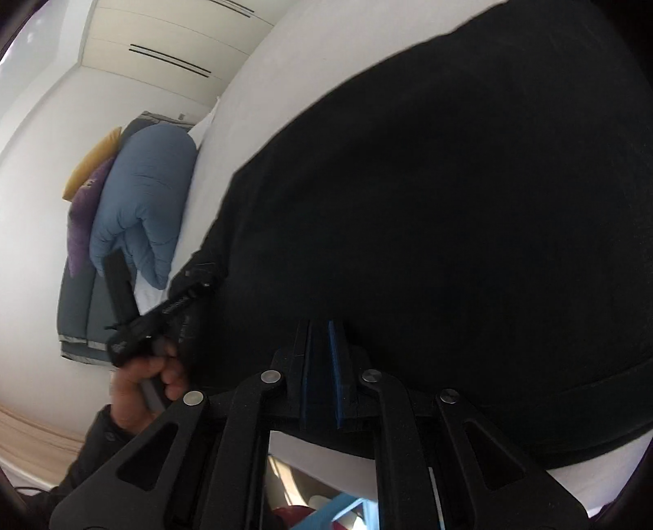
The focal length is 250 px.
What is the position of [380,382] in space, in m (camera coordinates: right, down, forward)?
(0.021, 0.041, 0.082)

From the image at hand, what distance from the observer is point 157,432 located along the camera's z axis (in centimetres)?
5.1

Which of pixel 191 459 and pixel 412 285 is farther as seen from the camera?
pixel 412 285

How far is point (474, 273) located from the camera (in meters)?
0.099

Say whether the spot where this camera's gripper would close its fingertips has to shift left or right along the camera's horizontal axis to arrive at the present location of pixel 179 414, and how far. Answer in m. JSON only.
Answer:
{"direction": "left", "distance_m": 0.046}

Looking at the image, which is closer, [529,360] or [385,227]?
[529,360]

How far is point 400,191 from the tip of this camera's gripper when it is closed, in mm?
93

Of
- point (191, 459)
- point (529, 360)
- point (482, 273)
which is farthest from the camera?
point (482, 273)

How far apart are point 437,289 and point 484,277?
0.94 inches

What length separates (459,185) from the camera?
11.1 cm

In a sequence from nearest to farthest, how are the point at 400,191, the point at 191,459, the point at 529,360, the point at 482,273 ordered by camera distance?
the point at 191,459, the point at 529,360, the point at 482,273, the point at 400,191

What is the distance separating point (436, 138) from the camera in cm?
12.4

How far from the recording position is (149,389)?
0.182 metres

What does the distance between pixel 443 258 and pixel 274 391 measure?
0.094 meters

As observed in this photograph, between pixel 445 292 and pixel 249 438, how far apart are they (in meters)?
0.100

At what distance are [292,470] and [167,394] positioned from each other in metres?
0.143

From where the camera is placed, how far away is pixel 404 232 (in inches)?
5.15

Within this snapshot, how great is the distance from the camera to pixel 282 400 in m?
0.077

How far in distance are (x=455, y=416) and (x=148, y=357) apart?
24.1cm

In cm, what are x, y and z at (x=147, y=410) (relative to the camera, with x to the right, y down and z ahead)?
(-17.8, 14.6, 17.9)

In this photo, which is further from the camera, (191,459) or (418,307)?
(418,307)

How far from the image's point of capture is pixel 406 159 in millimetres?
138

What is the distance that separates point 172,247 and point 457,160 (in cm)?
58.2

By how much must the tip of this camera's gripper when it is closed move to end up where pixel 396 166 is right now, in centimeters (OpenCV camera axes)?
(4.4, -9.9, 1.3)

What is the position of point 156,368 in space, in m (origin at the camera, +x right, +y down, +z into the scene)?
(-0.156, 0.095, 0.186)

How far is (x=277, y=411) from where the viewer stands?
0.237ft
